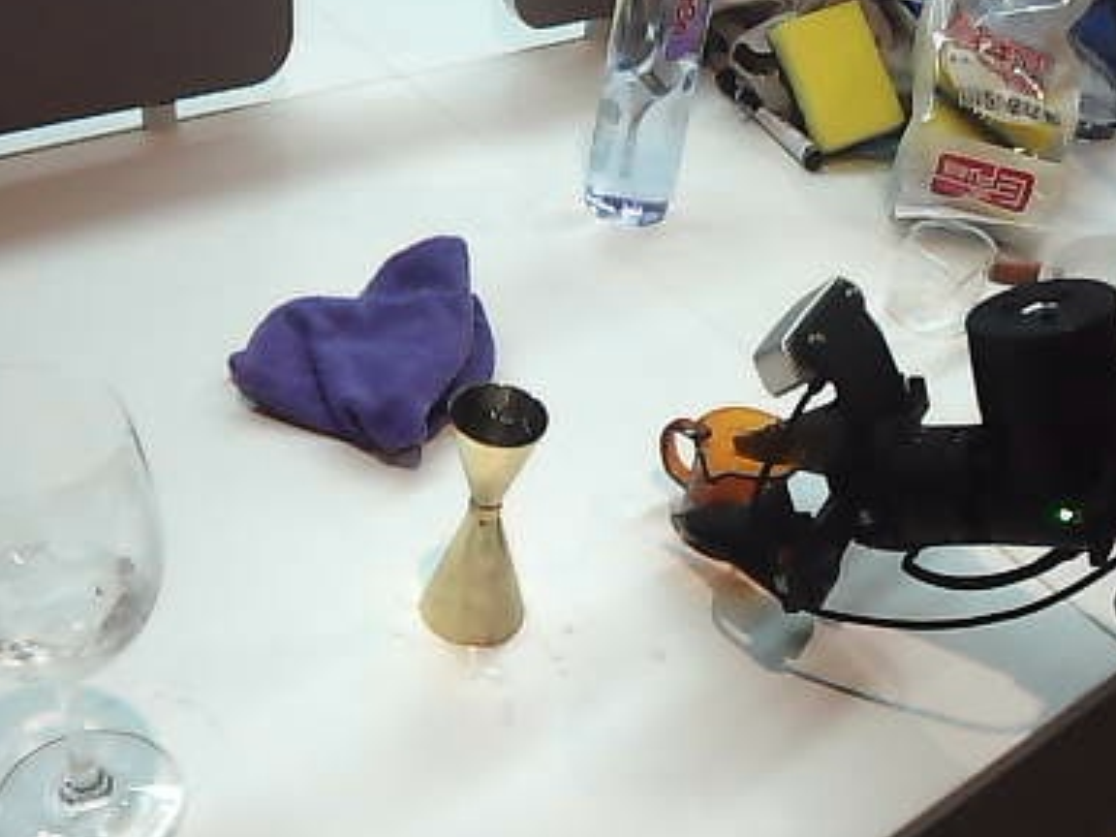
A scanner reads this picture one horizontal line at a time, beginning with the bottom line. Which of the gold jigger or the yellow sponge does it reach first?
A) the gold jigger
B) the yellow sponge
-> A
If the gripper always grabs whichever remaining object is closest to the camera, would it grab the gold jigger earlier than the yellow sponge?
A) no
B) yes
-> B
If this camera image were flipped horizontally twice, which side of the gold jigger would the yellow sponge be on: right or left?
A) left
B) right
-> B
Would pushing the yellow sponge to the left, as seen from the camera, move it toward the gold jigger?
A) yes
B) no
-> A
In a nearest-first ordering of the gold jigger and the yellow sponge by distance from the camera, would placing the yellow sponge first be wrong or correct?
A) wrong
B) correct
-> A
